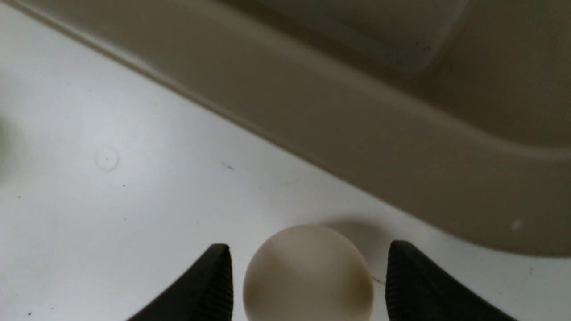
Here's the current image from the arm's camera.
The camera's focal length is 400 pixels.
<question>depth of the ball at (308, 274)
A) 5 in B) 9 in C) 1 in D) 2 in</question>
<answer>A</answer>
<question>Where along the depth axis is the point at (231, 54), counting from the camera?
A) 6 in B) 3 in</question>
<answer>A</answer>
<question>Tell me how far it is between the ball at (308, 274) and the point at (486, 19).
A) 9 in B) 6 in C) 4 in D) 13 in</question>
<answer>C</answer>
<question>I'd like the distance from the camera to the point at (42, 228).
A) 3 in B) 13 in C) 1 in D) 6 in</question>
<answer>D</answer>
